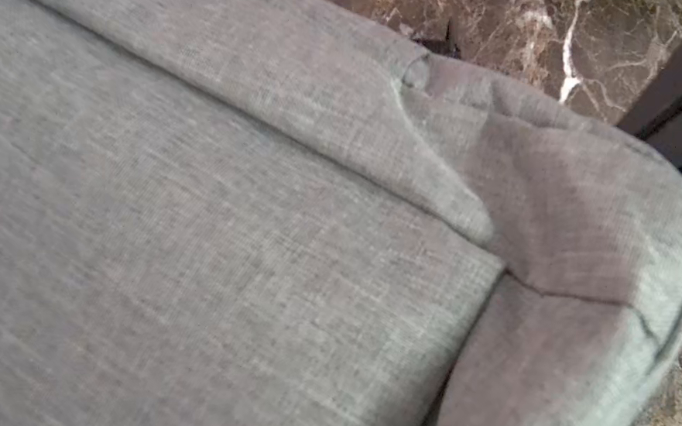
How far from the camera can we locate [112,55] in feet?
0.466

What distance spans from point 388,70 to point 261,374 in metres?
0.076

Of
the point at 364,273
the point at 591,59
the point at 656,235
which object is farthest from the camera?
the point at 591,59

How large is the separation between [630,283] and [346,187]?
0.063 m

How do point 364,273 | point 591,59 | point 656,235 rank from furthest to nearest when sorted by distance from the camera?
point 591,59, point 364,273, point 656,235

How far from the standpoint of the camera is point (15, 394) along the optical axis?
0.367ft

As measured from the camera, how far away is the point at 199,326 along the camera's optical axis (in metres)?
0.110

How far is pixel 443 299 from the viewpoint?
0.342 feet

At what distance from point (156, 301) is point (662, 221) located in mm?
102

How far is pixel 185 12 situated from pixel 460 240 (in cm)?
8.8

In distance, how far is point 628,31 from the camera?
331mm

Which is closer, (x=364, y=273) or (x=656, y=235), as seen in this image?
(x=656, y=235)

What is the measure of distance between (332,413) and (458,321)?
0.030m

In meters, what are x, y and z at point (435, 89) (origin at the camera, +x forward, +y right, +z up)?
(0.134, 0.025, 0.028)

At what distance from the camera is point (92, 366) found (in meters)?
0.111

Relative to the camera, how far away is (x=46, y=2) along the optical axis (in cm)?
15.0

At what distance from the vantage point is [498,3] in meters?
0.315

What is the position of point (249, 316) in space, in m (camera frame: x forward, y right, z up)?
(0.109, -0.018, -0.020)

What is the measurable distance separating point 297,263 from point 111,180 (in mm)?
45

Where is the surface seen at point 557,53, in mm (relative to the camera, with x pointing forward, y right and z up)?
(314, 133, 89)

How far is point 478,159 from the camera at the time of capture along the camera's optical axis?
120mm
